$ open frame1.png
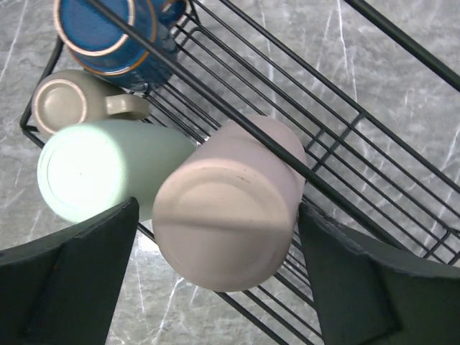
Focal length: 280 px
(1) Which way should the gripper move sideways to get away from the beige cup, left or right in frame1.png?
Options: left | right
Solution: right
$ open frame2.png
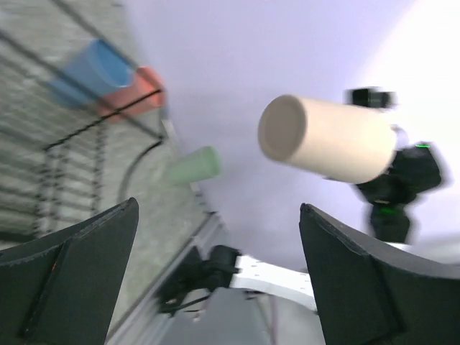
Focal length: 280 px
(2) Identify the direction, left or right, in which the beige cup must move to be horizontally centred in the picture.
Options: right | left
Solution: left
